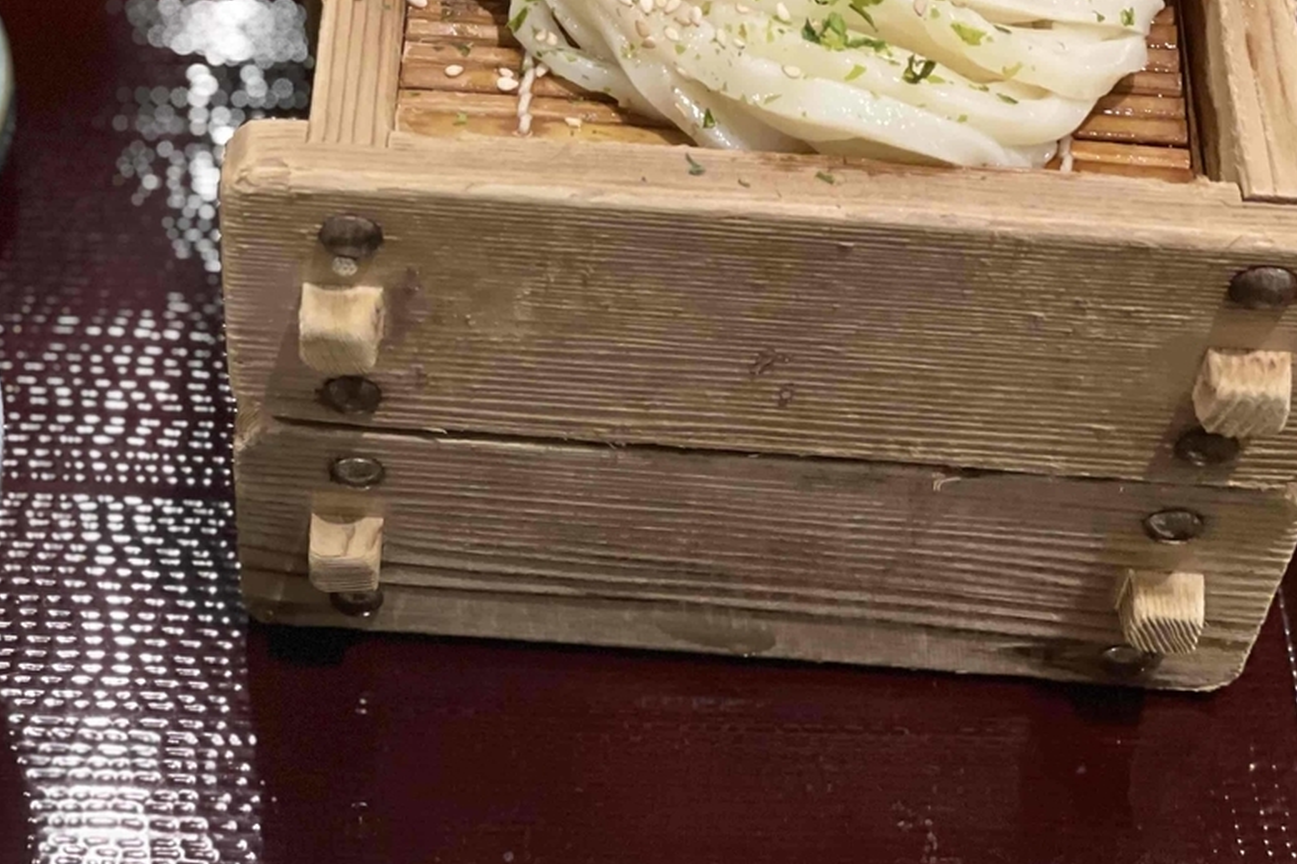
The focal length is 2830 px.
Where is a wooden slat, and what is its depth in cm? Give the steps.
Location: (756, 549)
Endpoints: (244, 516), (1276, 581)
Span in pixels = sqrt((1276 - 244)**2 + (581 - 516)**2) = 1034 px
Physical span ~ 18.3 cm
Distance = focal length * physical span / span in pixels = 2830 * 18.3 / 1034 = 50.1 cm
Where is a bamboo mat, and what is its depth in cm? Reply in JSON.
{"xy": [564, 109], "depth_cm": 46.5}
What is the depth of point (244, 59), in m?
0.619
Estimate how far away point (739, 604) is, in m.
0.512
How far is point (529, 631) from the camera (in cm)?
52.3
